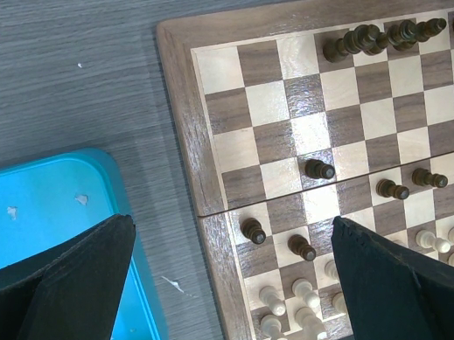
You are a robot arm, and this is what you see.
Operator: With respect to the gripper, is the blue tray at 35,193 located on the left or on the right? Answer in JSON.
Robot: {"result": "left"}
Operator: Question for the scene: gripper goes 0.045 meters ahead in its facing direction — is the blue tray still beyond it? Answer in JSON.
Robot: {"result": true}
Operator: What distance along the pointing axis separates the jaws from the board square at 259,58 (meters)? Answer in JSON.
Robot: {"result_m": 0.15}
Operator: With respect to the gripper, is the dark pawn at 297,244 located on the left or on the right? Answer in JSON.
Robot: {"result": "right"}
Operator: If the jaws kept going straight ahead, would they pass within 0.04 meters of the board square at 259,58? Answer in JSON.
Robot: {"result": true}
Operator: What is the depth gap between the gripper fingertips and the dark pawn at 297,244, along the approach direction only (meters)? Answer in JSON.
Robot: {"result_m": 0.05}
